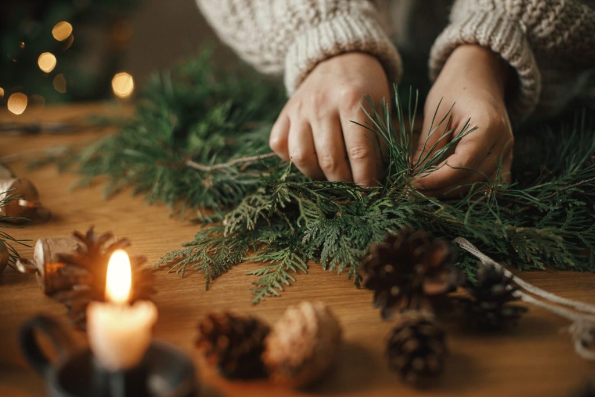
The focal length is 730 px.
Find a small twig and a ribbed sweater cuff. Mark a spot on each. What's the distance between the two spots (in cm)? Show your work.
Small twig: at (229, 163), depth ≈ 59.8 cm
Ribbed sweater cuff: at (337, 45), depth ≈ 59.0 cm
Difference across the image ≈ 13.0 cm
Depth difference = 59.8 - 59.0 = 0.8 cm
Distance = √(difference across the image² + depth difference²) = √(13.0² + 0.8²) = 13.0 cm
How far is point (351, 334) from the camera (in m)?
0.444
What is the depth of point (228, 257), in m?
0.519
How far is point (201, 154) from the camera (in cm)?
67.4
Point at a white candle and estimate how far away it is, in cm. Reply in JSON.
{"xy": [120, 320], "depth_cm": 36.6}
